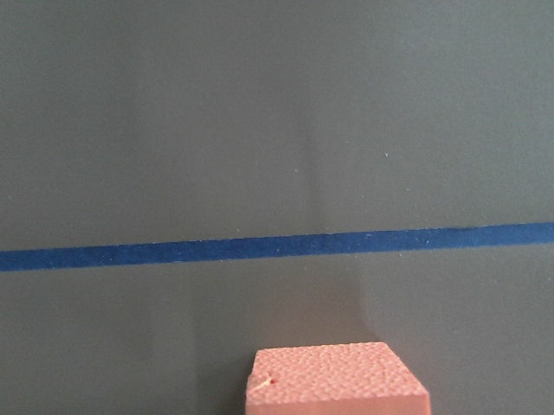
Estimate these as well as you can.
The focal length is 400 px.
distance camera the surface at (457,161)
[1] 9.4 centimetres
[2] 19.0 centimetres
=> 2
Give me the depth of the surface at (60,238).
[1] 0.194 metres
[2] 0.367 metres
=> 1
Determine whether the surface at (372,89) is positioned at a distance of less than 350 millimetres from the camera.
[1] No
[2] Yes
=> 2
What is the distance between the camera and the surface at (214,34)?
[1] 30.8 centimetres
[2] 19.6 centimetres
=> 2
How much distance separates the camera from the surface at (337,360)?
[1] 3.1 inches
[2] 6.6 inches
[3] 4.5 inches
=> 2
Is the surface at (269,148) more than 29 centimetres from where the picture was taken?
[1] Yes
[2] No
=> 2
